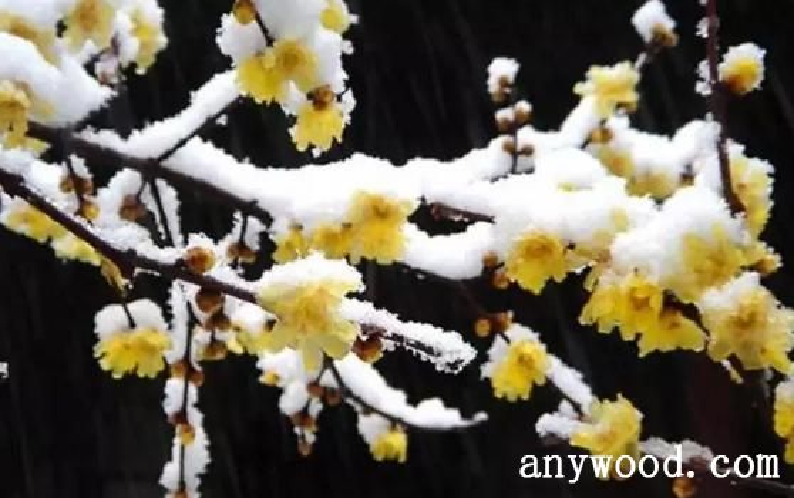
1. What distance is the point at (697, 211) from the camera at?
About 40.1 centimetres from the camera.
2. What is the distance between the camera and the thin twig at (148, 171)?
That's 48.7 centimetres.
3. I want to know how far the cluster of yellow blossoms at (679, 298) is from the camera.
40.5 centimetres from the camera.
